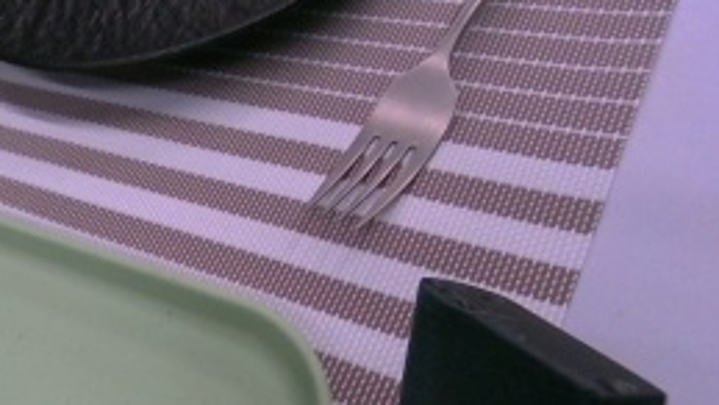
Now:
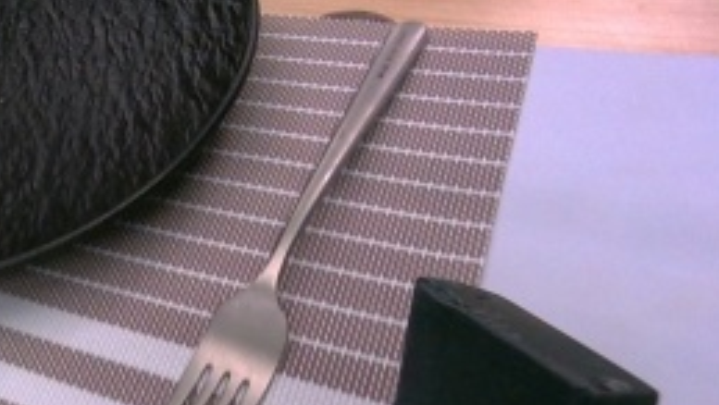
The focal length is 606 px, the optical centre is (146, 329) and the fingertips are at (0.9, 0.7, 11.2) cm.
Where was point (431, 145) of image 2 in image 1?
out of view
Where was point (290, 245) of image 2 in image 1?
[454, 43]
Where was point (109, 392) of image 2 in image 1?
[281, 160]
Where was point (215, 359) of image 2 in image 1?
[382, 132]
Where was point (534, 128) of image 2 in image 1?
out of view
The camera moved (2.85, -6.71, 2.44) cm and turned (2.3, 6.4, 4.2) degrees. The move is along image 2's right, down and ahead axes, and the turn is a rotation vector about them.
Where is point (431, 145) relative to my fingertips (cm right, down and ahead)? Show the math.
Same point in image 1: out of view, so can't triangulate
Estimated depth ≈ 19.4 cm
Right of the camera = (x - centre x) * depth / focal length = (431 - 146) * 19.4 / 606 = 9.1 cm
Down from the camera = (y - centre y) * depth / focal length = (145 - 329) * 19.4 / 606 = -5.9 cm
From the fingertips = (right, down, depth) - fingertips = (9.1, -5.9, 19.4) - (0.9, 0.7, 11.2) = (8.2, -6.6, 8.2) cm
Would closing now pinch that exact spot? no
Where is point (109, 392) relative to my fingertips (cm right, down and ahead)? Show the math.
Same point in image 1: (281, 160)
Lens distortion: small
With the camera's turn undone = (281, 160) rotated by (-2.3, -6.4, -4.2) degrees = (199, 182)
Shift in y = 182 - 392 = -210 px
Pixels from centre = 182 - 329 = -147 px
Depth = (focal length * move down - pixels from centre * move ahead) / shift = (606 * (-6.71) - (-147) * 2.44) / (-210) = (-4066.26 - (-358.68)) / (-210) = -3707.58 / (-210) = 17.7 cm
Right of the camera = (x - centre x) * depth / focal length = (109 - 146) * 17.7 / 606 = -1.1 cm
Down from the camera = (y - centre y) * depth / focal length = (392 - 329) * 17.7 / 606 = 1.8 cm
From the fingertips = (right, down, depth) - fingertips = (-1.1, 1.8, 17.7) - (0.9, 0.7, 11.2) = (-2.0, 1.1, 6.5) cm
Would closing now pinch that exact spot? no
